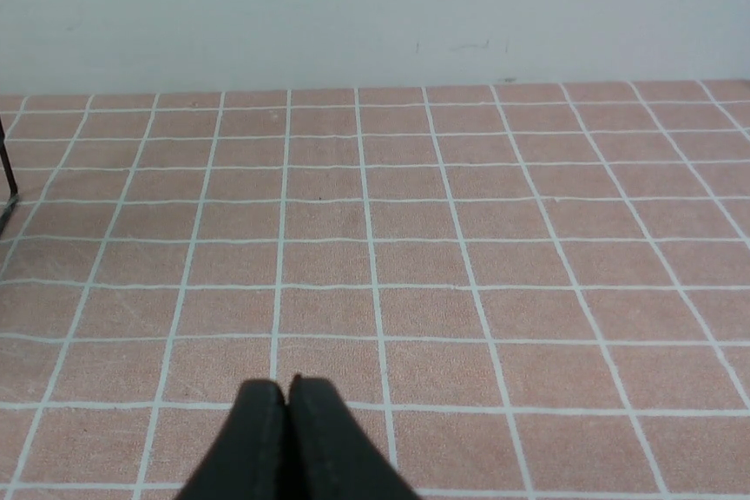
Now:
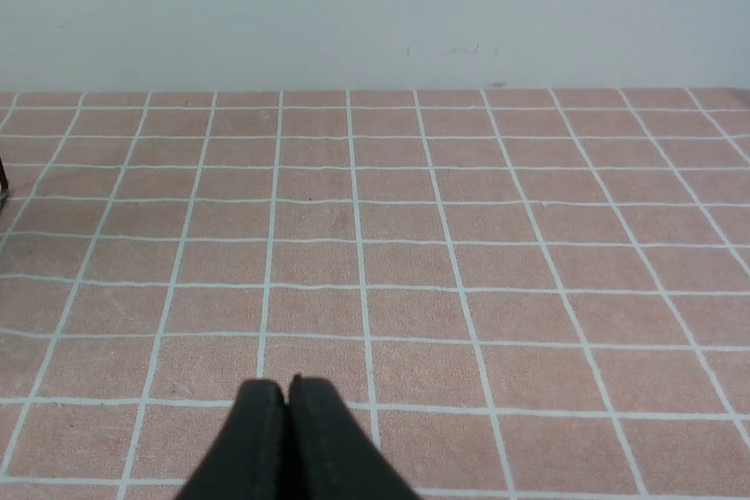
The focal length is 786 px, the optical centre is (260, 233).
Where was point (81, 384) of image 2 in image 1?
[93, 388]
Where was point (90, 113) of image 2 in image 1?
[98, 115]
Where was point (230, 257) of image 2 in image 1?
[241, 258]
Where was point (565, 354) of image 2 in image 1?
[581, 351]
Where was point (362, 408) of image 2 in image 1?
[376, 409]
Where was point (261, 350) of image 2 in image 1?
[274, 351]
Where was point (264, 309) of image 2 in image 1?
[276, 310]
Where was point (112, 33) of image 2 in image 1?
[119, 35]
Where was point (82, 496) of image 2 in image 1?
out of view
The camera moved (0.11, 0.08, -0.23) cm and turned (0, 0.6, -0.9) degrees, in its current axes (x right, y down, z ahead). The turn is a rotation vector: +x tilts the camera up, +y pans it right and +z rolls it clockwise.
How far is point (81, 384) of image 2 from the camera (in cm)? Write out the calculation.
In image 1: (93, 388)
Lens distortion: small
With the camera's turn undone = (93, 388) rotated by (0, -0.6, 0.9) degrees = (82, 386)
Parallax in y = 386 - 384 = 2 px, too small to triangulate
Depth ≈ 36.6 cm
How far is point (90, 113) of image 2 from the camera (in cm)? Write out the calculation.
In image 1: (98, 115)
Lens distortion: small
With the camera's turn undone = (98, 115) rotated by (0, -0.6, 0.9) degrees = (91, 112)
Parallax in x = 91 - 90 = 1 px, too small to triangulate
Depth ≈ 59.0 cm
